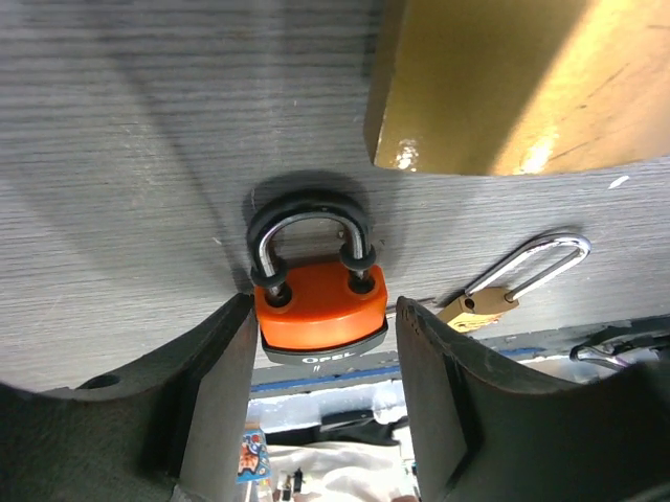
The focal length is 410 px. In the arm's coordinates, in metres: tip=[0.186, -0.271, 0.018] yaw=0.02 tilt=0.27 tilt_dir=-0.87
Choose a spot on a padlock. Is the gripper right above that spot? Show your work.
Padlock: at (321, 311)
Spot straight below the gripper: (326, 303)
Offset right in the image ≈ -0.002 m
Offset up in the image ≈ 0.025 m
Image right, in the arm's axes = (cos(yaw), sin(yaw)) = (cos(0.02), sin(0.02)) = (1.000, 0.020)
Image up, in the arm's axes = (-sin(yaw), cos(yaw)) = (-0.020, 1.000)
Move = offset right × image right + offset up × image up = -0.002 × (1.000, 0.020) + 0.025 × (-0.020, 1.000) = (-0.003, 0.025) m
Goal = tip + move = (0.186, -0.271) + (-0.003, 0.025) = (0.183, -0.246) m
Length of the move = √((-0.003)² + 0.025²) = 0.025 m
Lined up (within 0.02 m)? 0.025 ≥ 0.02, so no
